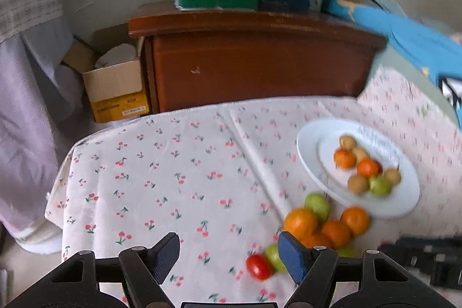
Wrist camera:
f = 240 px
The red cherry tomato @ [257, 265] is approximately 1.9 cm in width.
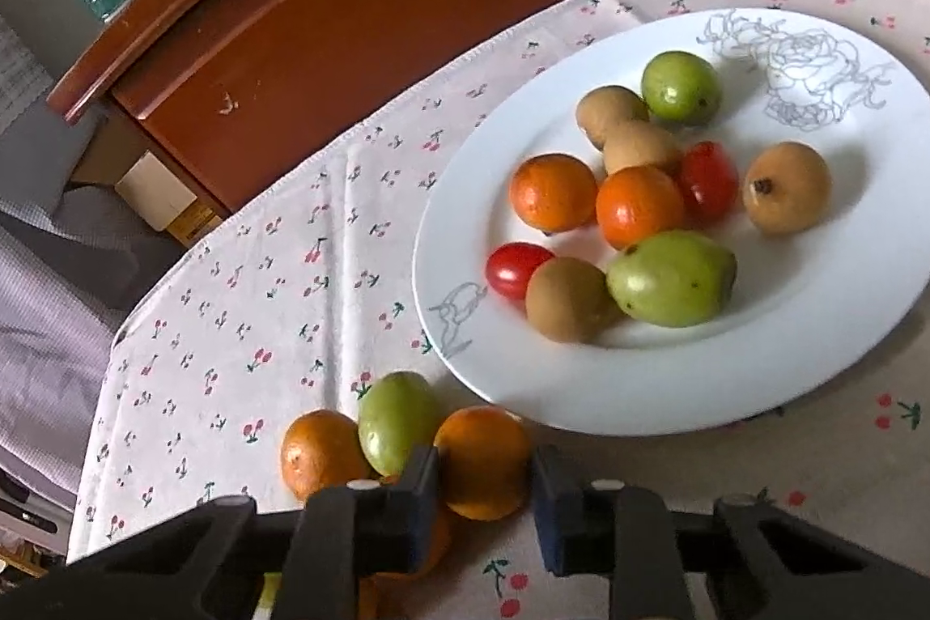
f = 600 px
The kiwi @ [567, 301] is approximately 2.6 cm in width.
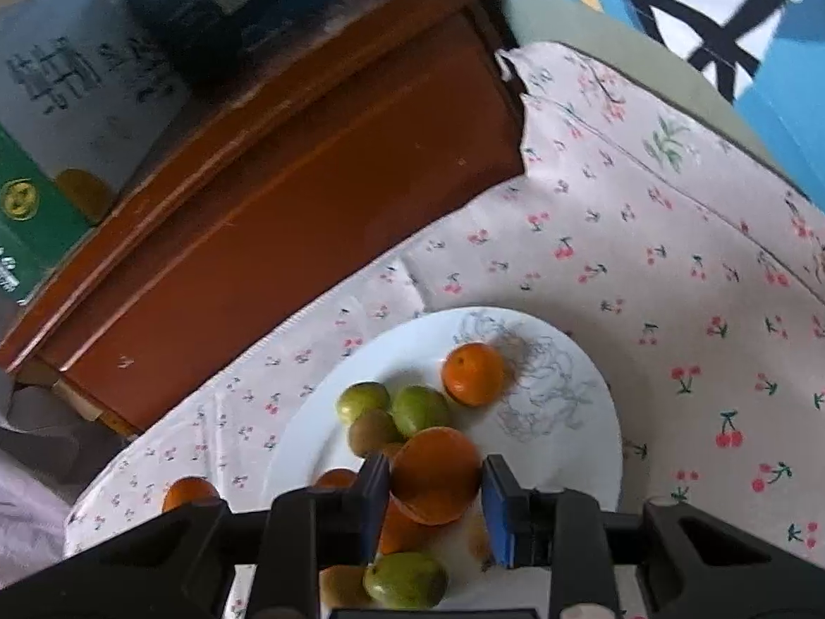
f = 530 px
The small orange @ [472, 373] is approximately 3.3 cm in width.
